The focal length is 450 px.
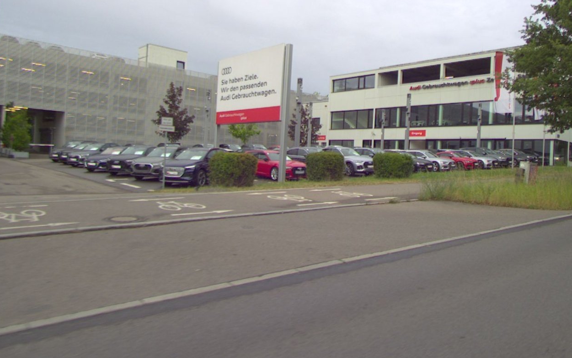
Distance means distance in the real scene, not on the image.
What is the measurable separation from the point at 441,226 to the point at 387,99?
50306mm

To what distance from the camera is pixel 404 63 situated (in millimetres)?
55544

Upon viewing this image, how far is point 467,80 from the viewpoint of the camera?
50.5 metres

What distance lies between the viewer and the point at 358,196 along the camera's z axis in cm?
1321

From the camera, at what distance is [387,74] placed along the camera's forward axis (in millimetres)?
59879

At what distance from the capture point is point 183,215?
9.02m

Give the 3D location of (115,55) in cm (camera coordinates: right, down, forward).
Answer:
(-2172, -1520, 5757)

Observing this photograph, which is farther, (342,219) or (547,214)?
(547,214)

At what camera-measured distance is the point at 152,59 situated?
2398 inches

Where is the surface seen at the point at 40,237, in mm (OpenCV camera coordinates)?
(-3732, 852, 7036)

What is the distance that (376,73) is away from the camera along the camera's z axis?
193ft

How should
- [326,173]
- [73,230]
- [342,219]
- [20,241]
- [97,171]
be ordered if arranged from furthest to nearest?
1. [97,171]
2. [326,173]
3. [342,219]
4. [73,230]
5. [20,241]

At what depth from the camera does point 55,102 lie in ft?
176

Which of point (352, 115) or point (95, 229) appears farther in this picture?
point (352, 115)

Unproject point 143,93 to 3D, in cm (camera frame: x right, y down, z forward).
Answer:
(-1901, -1095, 6032)

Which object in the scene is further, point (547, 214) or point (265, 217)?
point (547, 214)

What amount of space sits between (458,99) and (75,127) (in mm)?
45609

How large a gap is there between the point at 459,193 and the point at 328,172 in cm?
562

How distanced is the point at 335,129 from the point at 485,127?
2209cm

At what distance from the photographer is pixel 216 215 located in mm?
9198

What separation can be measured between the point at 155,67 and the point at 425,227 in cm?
5792

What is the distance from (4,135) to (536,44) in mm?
48686

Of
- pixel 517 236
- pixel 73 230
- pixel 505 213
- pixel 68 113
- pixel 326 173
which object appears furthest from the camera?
pixel 68 113
